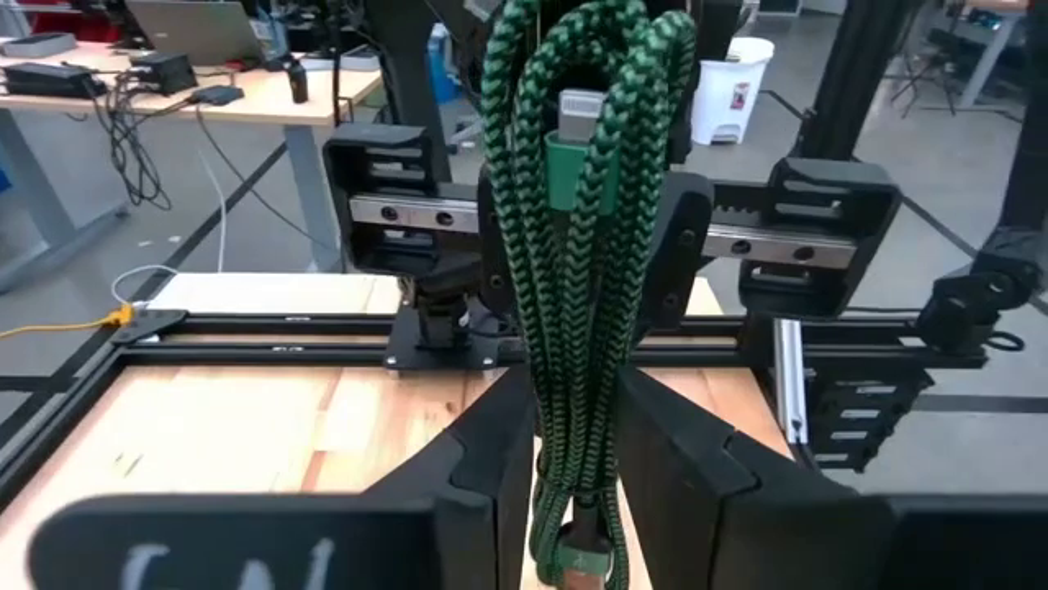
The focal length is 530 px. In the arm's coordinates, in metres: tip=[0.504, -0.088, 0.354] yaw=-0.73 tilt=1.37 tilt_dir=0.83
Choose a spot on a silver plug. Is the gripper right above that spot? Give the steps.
Silver plug: pixel (582, 115)
Where the gripper would land: (577, 392)
Gap right in the image ≈ -0.003 m
Gap up in the image ≈ 0.008 m
Image right, in the arm's axes = (cos(yaw), sin(yaw)) = (cos(-0.73), sin(-0.73)) = (0.745, -0.667)
Image up, in the arm's axes = (-sin(yaw), cos(yaw)) = (0.667, 0.745)
Move = gap right · image right + gap up · image up = -0.003 · (0.745, -0.667) + 0.008 · (0.667, 0.745) = (0.003, 0.008) m
New position = tip + move = (0.504, -0.088) + (0.003, 0.008) = (0.507, -0.080) m
Length of the move = √(0.003² + 0.008²) = 0.009 m
Lined up (within 0.02 m)? 0.009 < 0.02, so yes
